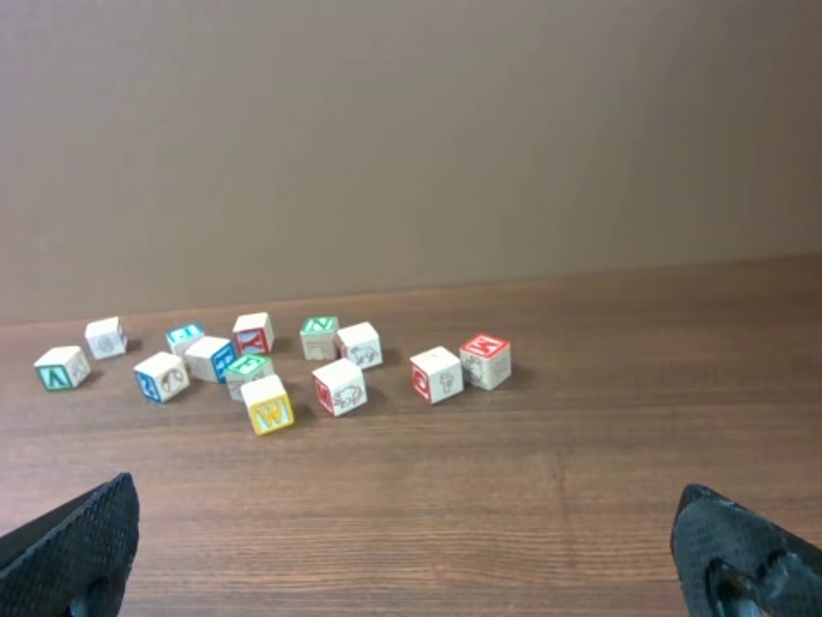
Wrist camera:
Operator: Hey, is the yellow cube at (x=264, y=393) within 26 in of your fingertips right now?
Robot: yes
Operator: Please say if the pale whitish wooden letter cube at (x=435, y=365) is on the left or right of the tool.
Robot: right
Operator: How far must you still advance to be level with the pale whitish wooden letter cube at (x=435, y=365)? Use inches.
Robot: 11.8
